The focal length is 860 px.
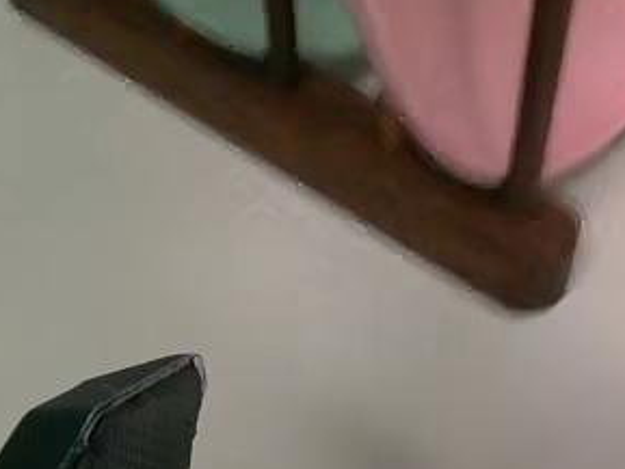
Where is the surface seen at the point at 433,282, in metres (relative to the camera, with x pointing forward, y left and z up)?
(0.205, -0.029, -0.012)

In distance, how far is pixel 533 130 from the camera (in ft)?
0.592

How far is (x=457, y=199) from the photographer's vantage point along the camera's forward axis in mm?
199

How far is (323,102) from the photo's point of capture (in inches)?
9.08

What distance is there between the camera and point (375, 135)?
8.63 inches

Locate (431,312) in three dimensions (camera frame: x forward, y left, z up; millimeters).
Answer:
(197, -28, -18)

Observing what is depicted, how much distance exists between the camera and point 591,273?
0.662 feet

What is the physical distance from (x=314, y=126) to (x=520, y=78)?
0.058 meters

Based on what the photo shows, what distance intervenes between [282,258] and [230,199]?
0.094ft

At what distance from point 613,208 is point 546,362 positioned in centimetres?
5.8

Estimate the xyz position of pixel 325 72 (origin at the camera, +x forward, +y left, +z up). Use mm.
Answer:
(241, -4, 44)

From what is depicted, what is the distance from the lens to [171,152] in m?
0.255

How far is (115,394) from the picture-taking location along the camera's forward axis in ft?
0.265

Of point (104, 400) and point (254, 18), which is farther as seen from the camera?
point (254, 18)

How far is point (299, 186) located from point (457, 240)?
0.055m

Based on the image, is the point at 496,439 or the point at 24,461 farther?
the point at 496,439

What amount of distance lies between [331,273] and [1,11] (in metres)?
0.181

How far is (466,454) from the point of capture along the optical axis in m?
0.164

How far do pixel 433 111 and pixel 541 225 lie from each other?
0.041m

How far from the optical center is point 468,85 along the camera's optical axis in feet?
0.579
